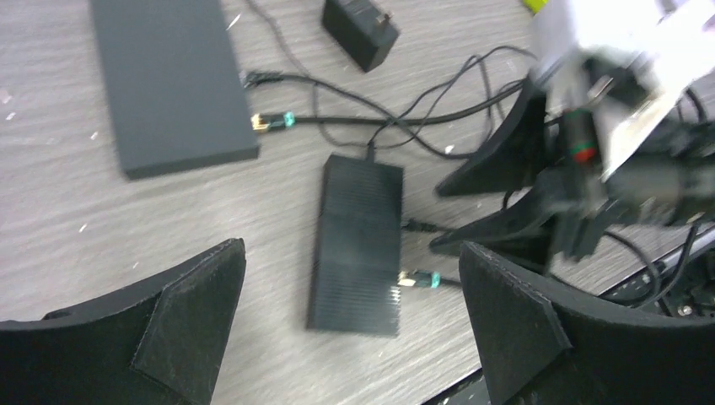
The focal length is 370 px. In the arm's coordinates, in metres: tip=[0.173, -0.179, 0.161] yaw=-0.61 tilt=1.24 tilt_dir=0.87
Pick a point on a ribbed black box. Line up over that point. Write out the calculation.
Ribbed black box: at (356, 270)
Going straight down, the gripper lands at: (300, 291)
Gap right in the picture ≈ 0.038 m
Gap up in the picture ≈ 0.014 m
Picture right, in the arm's axes = (cos(yaw), sin(yaw)) = (cos(-0.61), sin(-0.61)) = (0.820, -0.573)
Picture up, in the arm's axes = (-sin(yaw), cos(yaw)) = (0.573, 0.820)
Move = gap right × picture right + gap up × picture up = 0.038 × (0.820, -0.573) + 0.014 × (0.573, 0.820) = (0.039, -0.010) m
Target = tip + move = (0.173, -0.179) + (0.039, -0.010) = (0.212, -0.189) m
Distance to move = √(0.039² + (-0.010)²) = 0.040 m
Lined up already (within 0.02 m)? 0.040 ≥ 0.02, so no
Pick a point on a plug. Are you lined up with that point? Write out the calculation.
Plug: at (358, 24)
Going straight down, the gripper lands at: (300, 291)
Gap right in the picture ≈ 0.032 m
Gap up in the picture ≈ 0.228 m
Picture right, in the arm's axes = (cos(yaw), sin(yaw)) = (cos(-0.61), sin(-0.61)) = (0.820, -0.573)
Picture up, in the arm's axes = (-sin(yaw), cos(yaw)) = (0.573, 0.820)
Move = gap right × picture right + gap up × picture up = 0.032 × (0.820, -0.573) + 0.228 × (0.573, 0.820) = (0.157, 0.169) m
Target = tip + move = (0.173, -0.179) + (0.157, 0.169) = (0.330, -0.010) m
Distance to move = √(0.157² + 0.169²) = 0.231 m
Lined up (within 0.02 m)? 0.231 ≥ 0.02, so no
